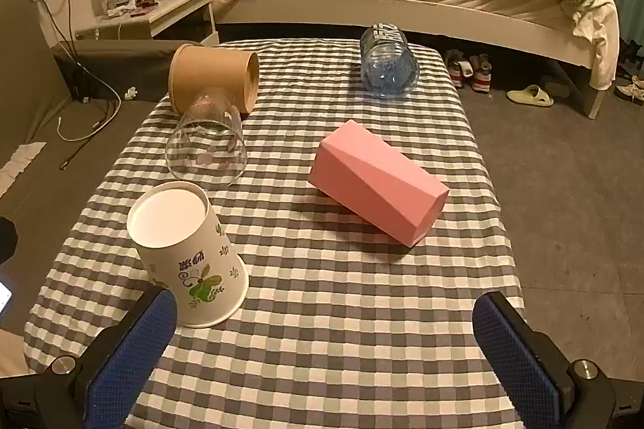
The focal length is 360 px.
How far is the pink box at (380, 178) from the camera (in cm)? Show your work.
Real span ≈ 5.8 cm
Opposite edges: (356, 214), (399, 150)
Apparent span = √((399 - 356)² + (214 - 150)²) = 77 px
Distance from the camera = focal length × real span / apparent span = 360 × 5.8 / 77 = 27.1 cm
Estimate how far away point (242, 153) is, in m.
0.354
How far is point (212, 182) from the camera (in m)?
0.325
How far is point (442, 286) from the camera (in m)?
0.243
